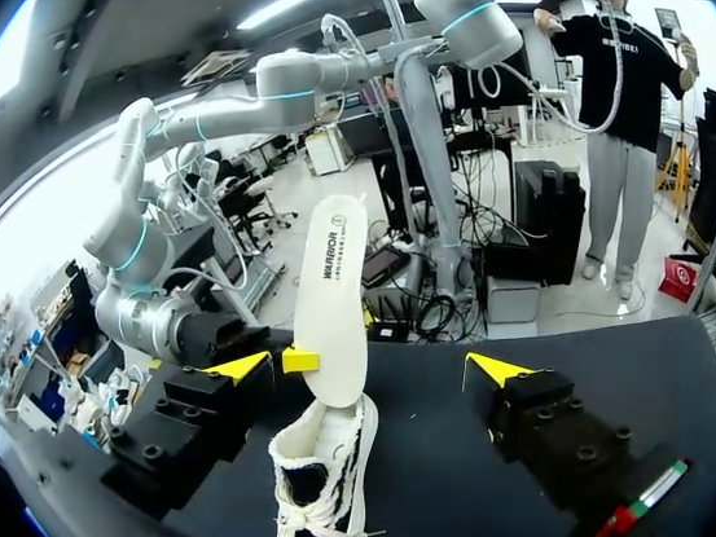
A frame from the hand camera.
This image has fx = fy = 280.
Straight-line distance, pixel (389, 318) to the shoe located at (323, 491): 112.4 centimeters.
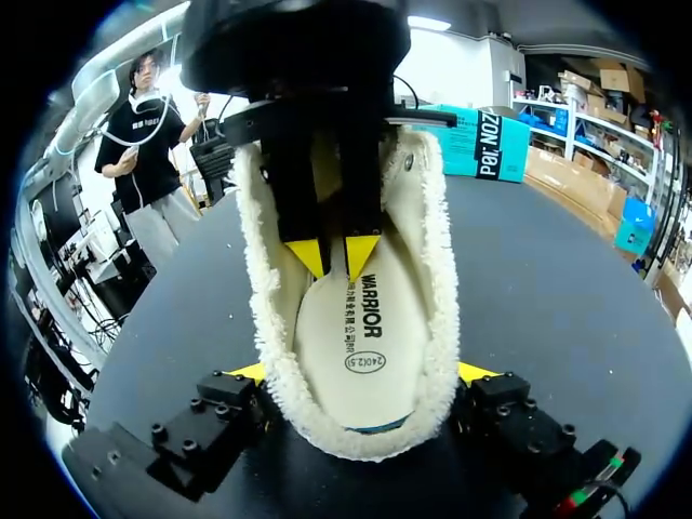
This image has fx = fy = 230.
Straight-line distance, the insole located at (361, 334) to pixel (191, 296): 16.7 centimeters.
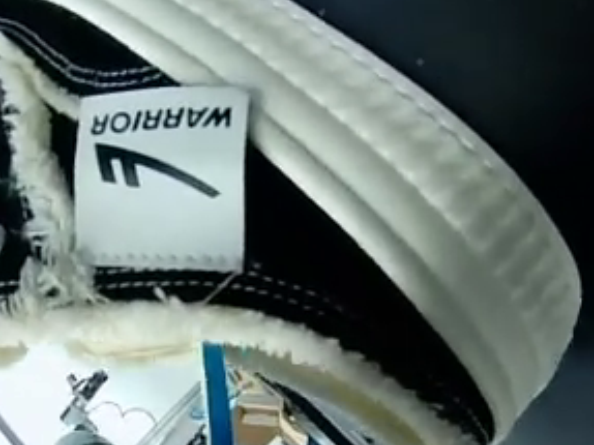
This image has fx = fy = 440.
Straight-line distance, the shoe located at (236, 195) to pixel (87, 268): 3.2 centimeters.
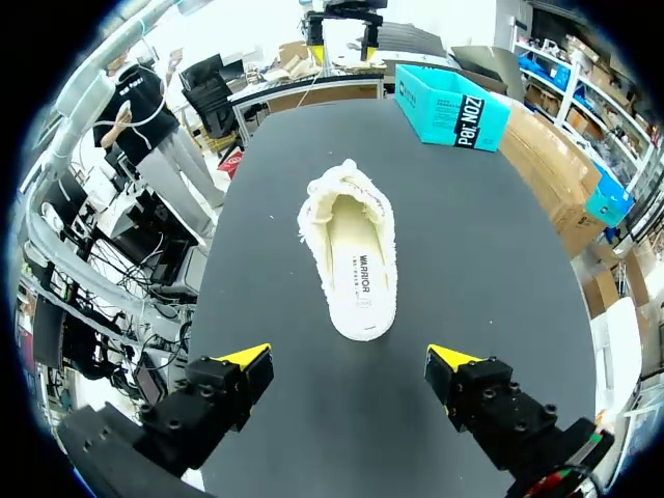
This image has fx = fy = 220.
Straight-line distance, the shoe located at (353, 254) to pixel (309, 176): 21.1 centimeters.
